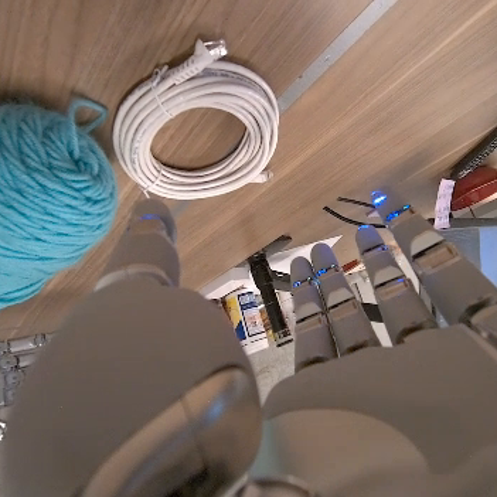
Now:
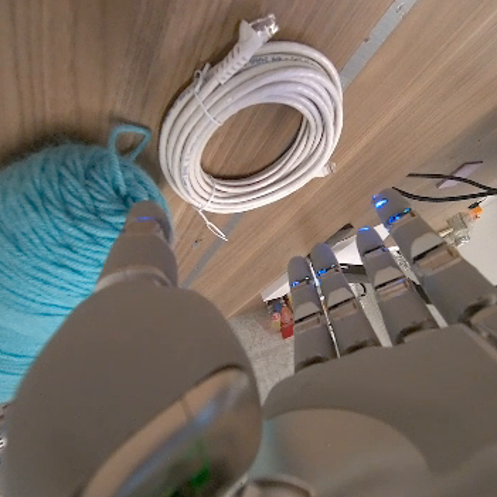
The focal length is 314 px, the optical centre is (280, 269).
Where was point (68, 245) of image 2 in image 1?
[19, 190]
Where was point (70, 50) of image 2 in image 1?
[45, 27]
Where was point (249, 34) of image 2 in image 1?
[203, 51]
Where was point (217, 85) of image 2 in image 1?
[172, 84]
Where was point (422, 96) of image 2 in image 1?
[348, 132]
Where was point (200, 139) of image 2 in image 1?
[152, 126]
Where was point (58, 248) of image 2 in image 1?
[10, 191]
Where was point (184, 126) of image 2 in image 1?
[139, 113]
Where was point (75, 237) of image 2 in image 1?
[27, 184]
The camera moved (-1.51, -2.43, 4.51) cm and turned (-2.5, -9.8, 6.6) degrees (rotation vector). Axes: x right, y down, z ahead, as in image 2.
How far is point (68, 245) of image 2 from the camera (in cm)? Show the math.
Same point in image 1: (19, 190)
Lens distortion: small, but non-square pixels can throw off triangulation
Depth ≈ 16.4 cm
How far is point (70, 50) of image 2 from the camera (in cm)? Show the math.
Same point in image 1: (45, 27)
Lens distortion: small, but non-square pixels can throw off triangulation
Depth ≈ 15.6 cm
